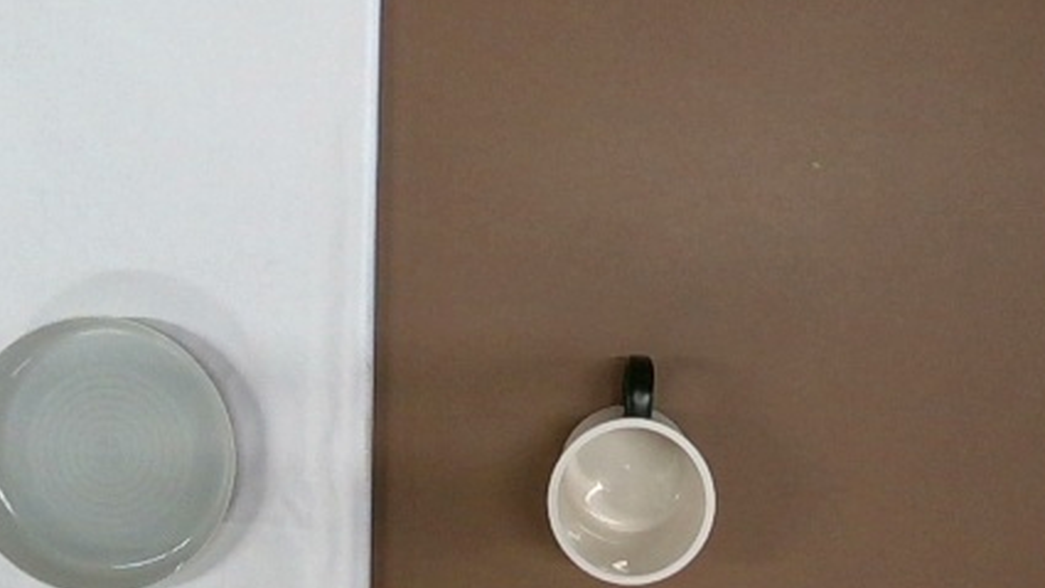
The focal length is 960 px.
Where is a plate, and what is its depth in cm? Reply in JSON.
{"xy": [97, 448], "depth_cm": 62.3}
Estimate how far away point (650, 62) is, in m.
0.605
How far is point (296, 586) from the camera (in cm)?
62.6
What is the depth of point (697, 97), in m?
0.605
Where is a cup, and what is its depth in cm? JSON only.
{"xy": [633, 498], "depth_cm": 61.2}
